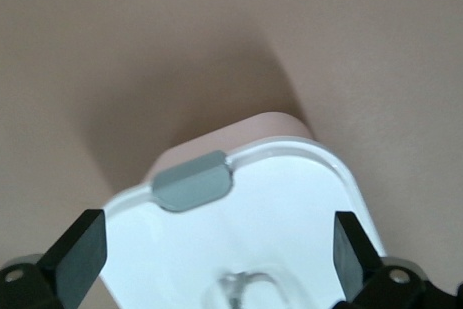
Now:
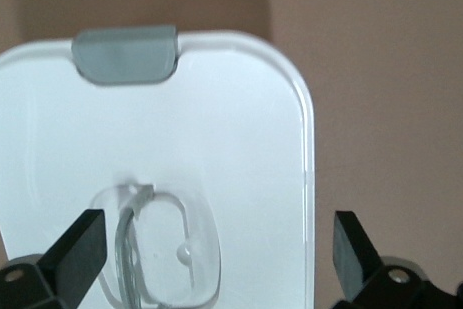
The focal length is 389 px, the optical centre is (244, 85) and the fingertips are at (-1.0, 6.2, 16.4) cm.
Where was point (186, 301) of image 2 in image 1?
out of view
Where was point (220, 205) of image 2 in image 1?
[304, 269]
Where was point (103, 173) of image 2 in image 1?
[205, 274]
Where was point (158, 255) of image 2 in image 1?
out of view
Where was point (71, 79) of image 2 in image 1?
[159, 214]
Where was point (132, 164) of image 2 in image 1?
[224, 261]
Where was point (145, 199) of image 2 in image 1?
[243, 284]
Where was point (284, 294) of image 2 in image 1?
out of view
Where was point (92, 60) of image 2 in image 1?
[170, 197]
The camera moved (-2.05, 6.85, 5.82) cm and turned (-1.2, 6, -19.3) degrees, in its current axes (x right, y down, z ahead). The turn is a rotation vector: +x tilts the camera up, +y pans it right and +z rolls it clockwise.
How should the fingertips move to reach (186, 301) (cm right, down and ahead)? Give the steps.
In image 1: out of view, so can't triangulate
Estimated depth ≈ 30.6 cm
Right of the camera ≈ -4.6 cm
Down from the camera ≈ 17.2 cm
From the fingertips = (right, down, depth) − fingertips = (-4.6, 17.2, 30.6) − (-1.0, 6.2, 16.4) = (-3.6, 11.0, 14.2) cm
Between the fingers? no
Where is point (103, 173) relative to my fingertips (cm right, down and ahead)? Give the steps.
In image 1: (205, 274)
Lens distortion: small
Without the rotation = (205, 274) rotated by (1.2, -6, 19.3) degrees = (104, 238)
Shift in y = 238 − 173 = 65 px
Pixels from centre = 238 − 85 = 153 px
Depth = (focal length × move down − pixels from centre × move ahead) / shift = (389 × 6.85 − 153 × 5.82) / 65 = (2664.65 − 890.46) / 65 = 1774.19 / 65 = 27.3 cm
Right of the camera = (x − centre x) × depth / focal length = (103 − 244) × 27.3 / 389 = -9.9 cm
Down from the camera = (y − centre y) × depth / focal length = (173 − 85) × 27.3 / 389 = 6.2 cm
From the fingertips = (right, down, depth) − fingertips = (-9.9, 6.2, 27.3) − (-1.0, 6.2, 16.4) = (-8.9, 0.0, 10.9) cm
Between the fingers? no
